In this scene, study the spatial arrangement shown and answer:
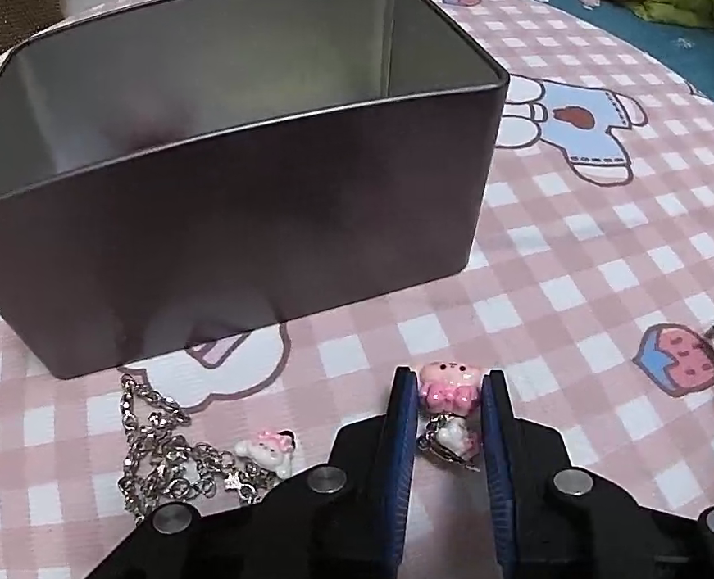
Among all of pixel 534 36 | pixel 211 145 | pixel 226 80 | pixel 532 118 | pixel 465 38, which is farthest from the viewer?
pixel 534 36

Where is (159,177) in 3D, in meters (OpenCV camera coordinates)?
(-0.041, -0.022, 0.095)

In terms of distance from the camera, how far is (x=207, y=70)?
170 millimetres

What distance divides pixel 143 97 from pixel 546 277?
0.523ft

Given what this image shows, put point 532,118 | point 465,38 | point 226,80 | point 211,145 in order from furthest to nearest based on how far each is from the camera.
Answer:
point 532,118 > point 226,80 > point 465,38 > point 211,145

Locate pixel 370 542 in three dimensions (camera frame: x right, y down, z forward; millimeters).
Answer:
(1, 39, 71)

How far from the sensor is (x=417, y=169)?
117 mm

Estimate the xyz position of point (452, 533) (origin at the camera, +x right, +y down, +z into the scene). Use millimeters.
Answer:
(21, 59, 110)

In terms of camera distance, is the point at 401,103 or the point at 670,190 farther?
the point at 670,190

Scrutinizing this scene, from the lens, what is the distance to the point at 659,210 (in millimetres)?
174

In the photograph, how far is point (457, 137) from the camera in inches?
4.42

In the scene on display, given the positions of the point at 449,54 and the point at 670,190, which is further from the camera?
the point at 670,190

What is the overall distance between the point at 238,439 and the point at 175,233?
0.06 meters

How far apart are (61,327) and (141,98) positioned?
0.311 feet

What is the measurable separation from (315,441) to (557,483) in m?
0.07

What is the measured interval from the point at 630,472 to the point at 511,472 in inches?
2.35

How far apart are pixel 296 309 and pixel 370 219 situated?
0.04 metres

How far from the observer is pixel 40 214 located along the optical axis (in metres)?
0.09

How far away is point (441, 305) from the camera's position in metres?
0.15

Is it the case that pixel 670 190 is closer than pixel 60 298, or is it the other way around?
pixel 60 298

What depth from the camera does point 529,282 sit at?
0.15 meters

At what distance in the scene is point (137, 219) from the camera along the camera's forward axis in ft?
0.33

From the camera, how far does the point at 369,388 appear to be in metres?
0.14
